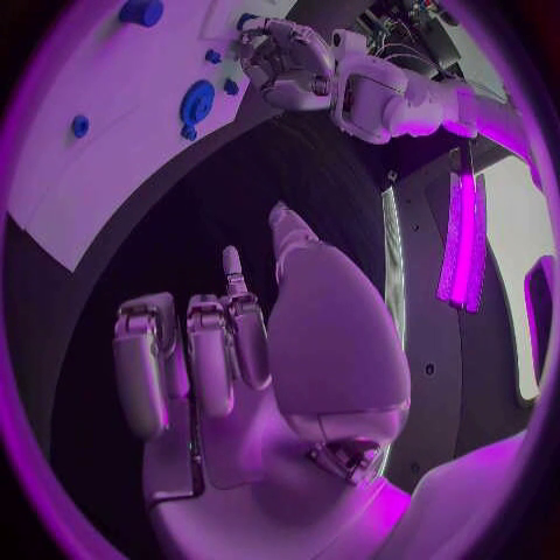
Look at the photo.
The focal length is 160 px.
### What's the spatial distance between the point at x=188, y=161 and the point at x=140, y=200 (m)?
Around 0.136 metres.

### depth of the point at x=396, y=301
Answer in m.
Around 1.257 metres.

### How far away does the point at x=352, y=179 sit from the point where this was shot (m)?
Around 1.473 metres.

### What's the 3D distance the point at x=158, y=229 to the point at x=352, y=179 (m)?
Around 1.813 metres.

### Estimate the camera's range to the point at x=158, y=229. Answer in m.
Around 0.264 metres.

